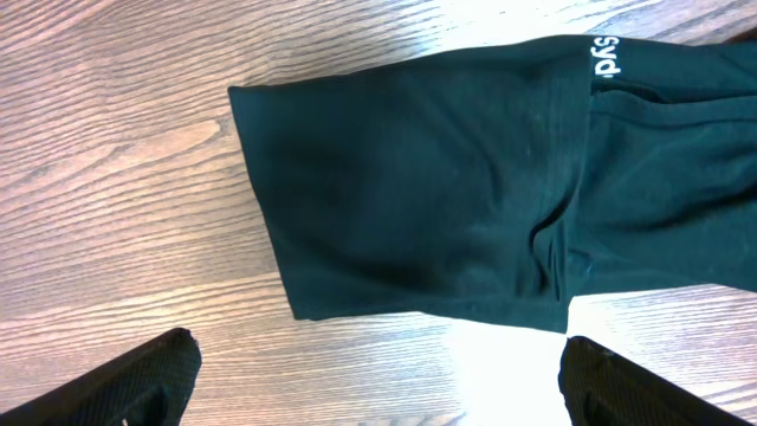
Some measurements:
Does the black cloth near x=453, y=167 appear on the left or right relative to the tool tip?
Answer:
right
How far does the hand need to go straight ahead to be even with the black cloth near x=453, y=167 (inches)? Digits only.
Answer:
6.7
